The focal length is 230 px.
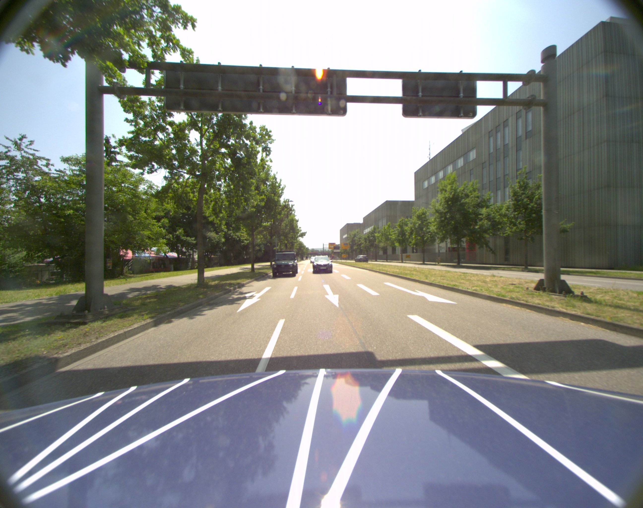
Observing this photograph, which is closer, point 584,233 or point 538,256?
point 584,233

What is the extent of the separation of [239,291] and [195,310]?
383 centimetres

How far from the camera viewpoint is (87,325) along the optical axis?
17.0 feet

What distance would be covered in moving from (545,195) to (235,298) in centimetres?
1099

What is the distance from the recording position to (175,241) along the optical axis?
27.0m

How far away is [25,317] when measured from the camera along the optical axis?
20.0 feet

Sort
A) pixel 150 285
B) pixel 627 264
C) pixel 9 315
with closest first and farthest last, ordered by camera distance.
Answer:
pixel 9 315 < pixel 150 285 < pixel 627 264

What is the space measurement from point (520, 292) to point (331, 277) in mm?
10633

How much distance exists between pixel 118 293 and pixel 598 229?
37.5 meters

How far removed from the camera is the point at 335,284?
12.6m

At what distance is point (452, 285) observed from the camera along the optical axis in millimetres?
9568

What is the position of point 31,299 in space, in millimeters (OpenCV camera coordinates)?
(-12005, 1742, 9291)

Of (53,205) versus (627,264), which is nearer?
(53,205)

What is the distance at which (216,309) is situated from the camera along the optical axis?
7.56m

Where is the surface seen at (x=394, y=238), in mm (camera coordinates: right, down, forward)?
(16901, -4210, 53102)

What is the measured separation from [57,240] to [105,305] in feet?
51.0

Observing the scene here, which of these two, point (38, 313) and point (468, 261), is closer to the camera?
point (38, 313)

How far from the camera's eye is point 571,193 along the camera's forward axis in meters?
23.9

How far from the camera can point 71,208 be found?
18.2 metres

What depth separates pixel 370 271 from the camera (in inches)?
784

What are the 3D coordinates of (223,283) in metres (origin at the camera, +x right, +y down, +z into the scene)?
(-5.80, 1.59, 13.21)

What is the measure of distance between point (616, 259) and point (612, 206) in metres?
5.03

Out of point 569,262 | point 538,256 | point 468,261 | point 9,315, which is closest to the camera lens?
point 9,315
